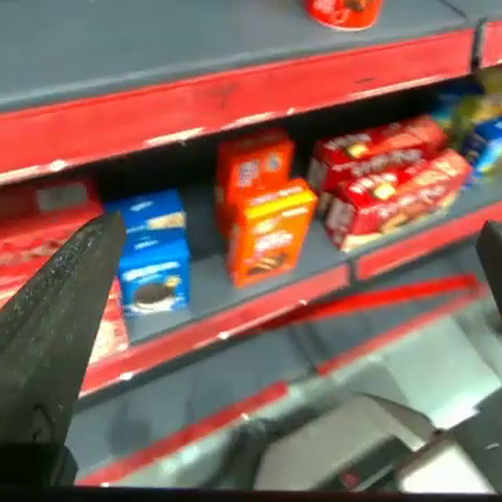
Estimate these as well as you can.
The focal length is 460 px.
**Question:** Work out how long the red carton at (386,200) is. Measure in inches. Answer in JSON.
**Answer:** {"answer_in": 10.4}

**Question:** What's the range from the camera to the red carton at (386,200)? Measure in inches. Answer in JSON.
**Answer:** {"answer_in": 28.0}

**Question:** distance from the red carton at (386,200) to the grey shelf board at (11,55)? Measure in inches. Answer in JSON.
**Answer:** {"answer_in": 21.4}

